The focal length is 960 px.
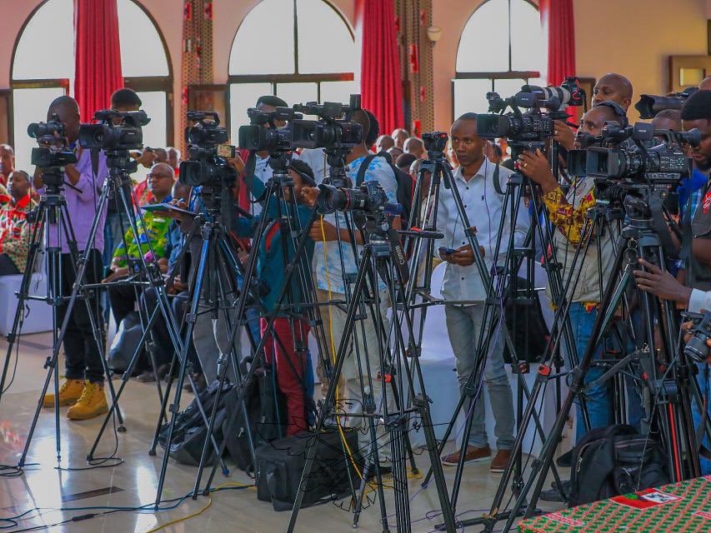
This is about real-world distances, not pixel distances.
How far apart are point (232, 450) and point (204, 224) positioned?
985 mm

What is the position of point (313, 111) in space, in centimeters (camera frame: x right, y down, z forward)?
(-15, -55, 341)

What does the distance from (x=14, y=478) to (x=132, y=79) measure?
8559 millimetres

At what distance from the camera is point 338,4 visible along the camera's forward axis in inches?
496

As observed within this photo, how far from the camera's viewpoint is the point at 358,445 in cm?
388

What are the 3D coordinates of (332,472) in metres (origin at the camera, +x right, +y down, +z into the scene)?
(-0.09, 0.81, 3.75)

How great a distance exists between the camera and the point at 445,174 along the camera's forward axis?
3.78m

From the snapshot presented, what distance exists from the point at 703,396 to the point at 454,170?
1708mm

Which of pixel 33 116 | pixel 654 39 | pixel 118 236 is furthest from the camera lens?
pixel 654 39

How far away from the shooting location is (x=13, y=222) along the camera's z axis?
779cm

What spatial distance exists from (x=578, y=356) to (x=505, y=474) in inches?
26.5

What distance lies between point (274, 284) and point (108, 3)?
8.07 metres

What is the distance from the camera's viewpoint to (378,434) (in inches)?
164

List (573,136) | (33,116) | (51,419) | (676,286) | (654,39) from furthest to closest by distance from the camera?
(654,39) > (33,116) > (51,419) > (573,136) > (676,286)

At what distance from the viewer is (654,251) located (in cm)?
274

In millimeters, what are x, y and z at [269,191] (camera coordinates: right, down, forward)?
(-325, -283, 3620)

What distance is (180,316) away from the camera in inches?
225

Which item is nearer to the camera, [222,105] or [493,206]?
[493,206]

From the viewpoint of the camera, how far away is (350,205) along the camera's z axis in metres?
3.01

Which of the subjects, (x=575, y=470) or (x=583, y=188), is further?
(x=583, y=188)

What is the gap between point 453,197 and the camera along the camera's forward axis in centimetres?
406

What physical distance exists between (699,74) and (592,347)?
12.3 metres
